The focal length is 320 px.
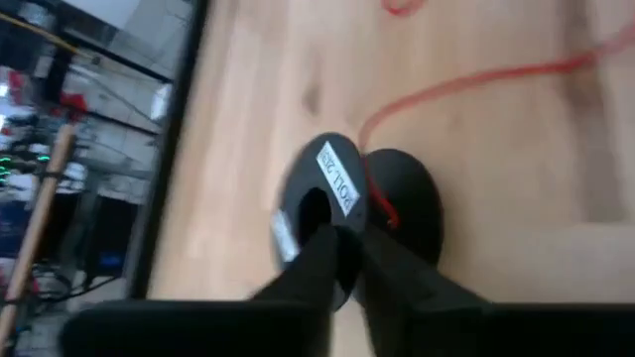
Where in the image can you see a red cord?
[466, 84]

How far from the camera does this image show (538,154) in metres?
0.104

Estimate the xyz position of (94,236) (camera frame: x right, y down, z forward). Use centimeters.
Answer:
(-138.4, 33.7, 195.4)

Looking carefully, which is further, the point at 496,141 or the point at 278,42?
the point at 278,42

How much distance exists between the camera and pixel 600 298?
85 mm

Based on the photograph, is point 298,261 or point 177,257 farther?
point 177,257

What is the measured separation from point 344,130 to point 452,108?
5.9 centimetres

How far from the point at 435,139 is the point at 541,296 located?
0.219 feet

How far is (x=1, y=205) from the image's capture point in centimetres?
198.5

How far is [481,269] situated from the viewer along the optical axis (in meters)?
0.108

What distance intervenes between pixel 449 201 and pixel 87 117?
2851 millimetres

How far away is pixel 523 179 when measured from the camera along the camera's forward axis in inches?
4.16

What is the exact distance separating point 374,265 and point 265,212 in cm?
13.8

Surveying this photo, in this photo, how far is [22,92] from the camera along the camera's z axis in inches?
79.14

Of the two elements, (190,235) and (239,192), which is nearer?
(239,192)

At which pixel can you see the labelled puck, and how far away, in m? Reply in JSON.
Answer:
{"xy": [332, 202], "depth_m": 0.105}

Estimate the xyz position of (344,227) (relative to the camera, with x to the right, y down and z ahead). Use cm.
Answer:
(0.8, 1.4, 9.8)

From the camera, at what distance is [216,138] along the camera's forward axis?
0.957 feet

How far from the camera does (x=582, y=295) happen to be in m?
0.088
